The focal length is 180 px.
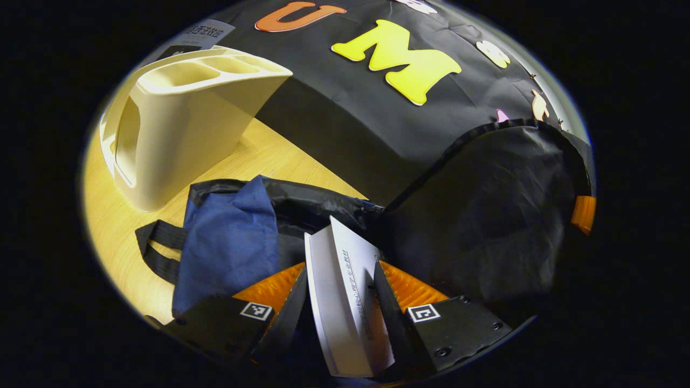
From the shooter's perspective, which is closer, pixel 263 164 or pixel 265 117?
pixel 263 164

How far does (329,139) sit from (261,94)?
303 mm

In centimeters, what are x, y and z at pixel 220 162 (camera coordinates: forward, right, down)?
(25.2, -23.1, -7.3)

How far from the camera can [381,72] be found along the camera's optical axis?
357mm

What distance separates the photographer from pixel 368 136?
458 millimetres

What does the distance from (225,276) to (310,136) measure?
0.46m

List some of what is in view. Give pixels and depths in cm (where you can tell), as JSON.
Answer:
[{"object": "dark blue fabric schoolbag", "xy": [232, 242]}, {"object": "white paperback book", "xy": [345, 302], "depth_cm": 9.4}]

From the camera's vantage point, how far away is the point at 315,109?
16.52 inches

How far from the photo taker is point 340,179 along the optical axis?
0.56 metres

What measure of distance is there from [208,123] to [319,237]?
0.619 feet

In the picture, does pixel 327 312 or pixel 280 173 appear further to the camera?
pixel 280 173

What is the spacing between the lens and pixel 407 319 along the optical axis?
0.06 metres

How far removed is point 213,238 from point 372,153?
0.46 m

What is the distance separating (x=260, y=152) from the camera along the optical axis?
0.36 m

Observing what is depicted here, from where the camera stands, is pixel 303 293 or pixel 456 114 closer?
pixel 303 293

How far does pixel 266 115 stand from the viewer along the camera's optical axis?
428 millimetres

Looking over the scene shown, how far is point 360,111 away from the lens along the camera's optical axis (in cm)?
42.1

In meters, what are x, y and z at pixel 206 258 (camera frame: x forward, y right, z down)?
(0.102, -0.120, 0.061)
